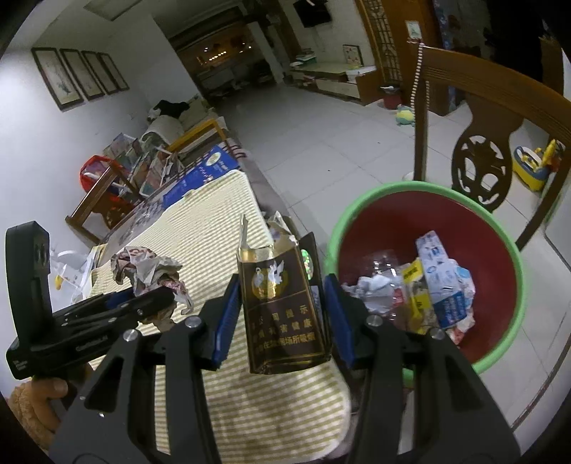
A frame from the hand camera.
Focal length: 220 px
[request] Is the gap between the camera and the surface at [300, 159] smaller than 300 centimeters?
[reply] Yes
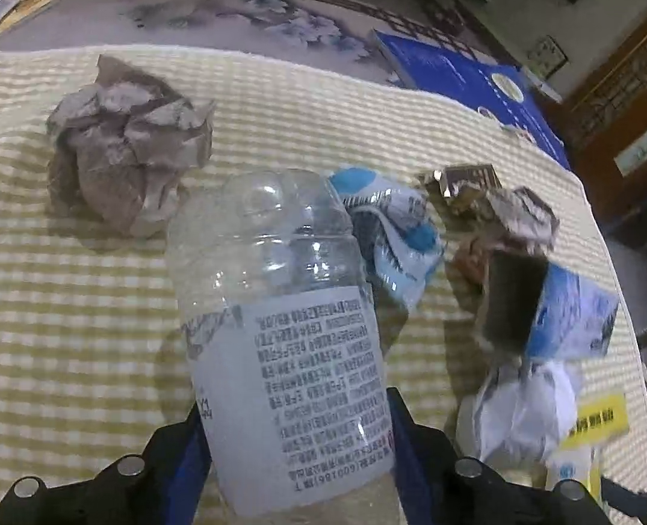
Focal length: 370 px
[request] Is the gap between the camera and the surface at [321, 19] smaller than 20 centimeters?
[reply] No
